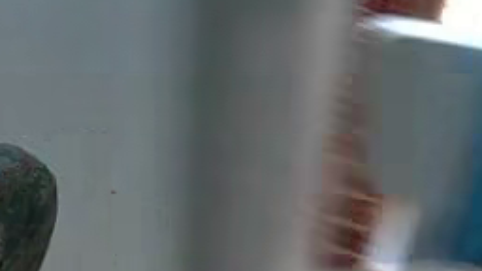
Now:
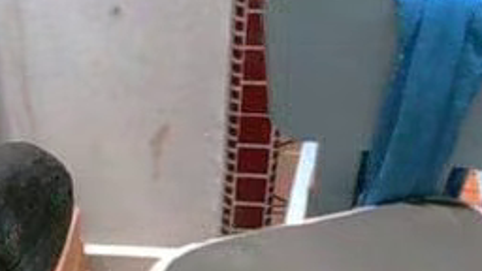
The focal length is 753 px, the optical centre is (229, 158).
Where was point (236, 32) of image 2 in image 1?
[349, 80]
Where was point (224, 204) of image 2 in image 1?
[323, 249]
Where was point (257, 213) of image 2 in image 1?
[354, 263]
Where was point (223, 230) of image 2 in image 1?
out of view
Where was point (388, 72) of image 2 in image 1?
out of view
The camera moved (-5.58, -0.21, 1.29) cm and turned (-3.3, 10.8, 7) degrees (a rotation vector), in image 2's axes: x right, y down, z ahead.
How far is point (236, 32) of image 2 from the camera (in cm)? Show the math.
Match in image 1: (349, 80)
Lens distortion: small
With the camera's turn undone = (349, 80) rotated by (3.3, -10.8, -7) degrees = (194, 32)
Shift in x = 194 - 236 = -42 px
Pixels from centre = 194 - 229 = -35 px
Depth = (focal length * move right - pixels from centre * move ahead) / shift = (753 * (-5.58) - (-35) * 1.29) / (-42) = (-4201.74 - (-45.15)) / (-42) = -4156.59 / (-42) = 99.0 cm
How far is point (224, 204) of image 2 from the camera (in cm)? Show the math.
Match in image 1: (323, 249)
Lens distortion: small
With the camera's turn undone = (323, 249) rotated by (3.3, -10.8, -7) degrees = (188, 201)
Shift in x = 188 - 224 = -36 px
Pixels from centre = 188 - 229 = -41 px
Depth = (focal length * move right - pixels from centre * move ahead) / shift = (753 * (-5.58) - (-41) * 1.29) / (-36) = (-4201.74 - (-52.89)) / (-36) = -4148.85 / (-36) = 115.2 cm
